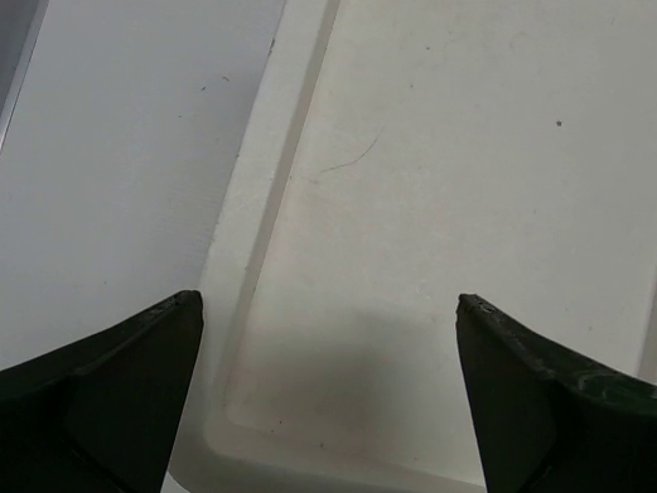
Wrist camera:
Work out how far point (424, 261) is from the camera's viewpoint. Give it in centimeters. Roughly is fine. ~20 cm
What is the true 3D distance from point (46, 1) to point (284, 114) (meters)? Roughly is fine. ~0.41 m
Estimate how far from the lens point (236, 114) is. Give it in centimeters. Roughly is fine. ~45 cm
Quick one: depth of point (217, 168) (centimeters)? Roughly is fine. ~44 cm
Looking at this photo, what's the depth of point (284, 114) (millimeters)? ~168 mm
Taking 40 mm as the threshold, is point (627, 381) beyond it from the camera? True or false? true
